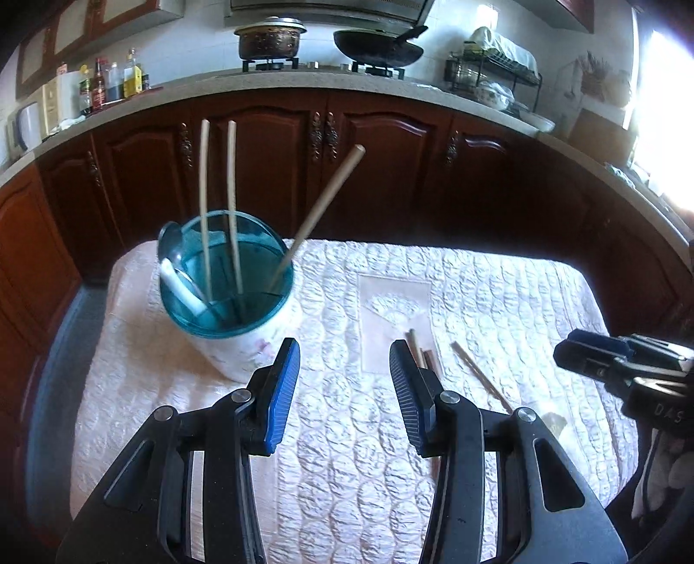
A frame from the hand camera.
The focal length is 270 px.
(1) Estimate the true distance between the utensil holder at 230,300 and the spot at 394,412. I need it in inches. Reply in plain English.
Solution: Roughly 7.8 in.
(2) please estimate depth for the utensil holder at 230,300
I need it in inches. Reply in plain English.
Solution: 8.9 in or so.
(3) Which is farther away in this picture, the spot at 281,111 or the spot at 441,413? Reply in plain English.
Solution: The spot at 281,111 is more distant.
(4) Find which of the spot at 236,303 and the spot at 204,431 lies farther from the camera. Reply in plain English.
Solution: The spot at 236,303 is more distant.
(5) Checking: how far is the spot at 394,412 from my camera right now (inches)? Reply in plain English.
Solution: The depth is 10.0 in.
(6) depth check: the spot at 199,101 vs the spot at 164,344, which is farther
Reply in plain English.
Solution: It's the spot at 199,101.
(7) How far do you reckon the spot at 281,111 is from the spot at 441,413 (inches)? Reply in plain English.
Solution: 31.0 in or so.
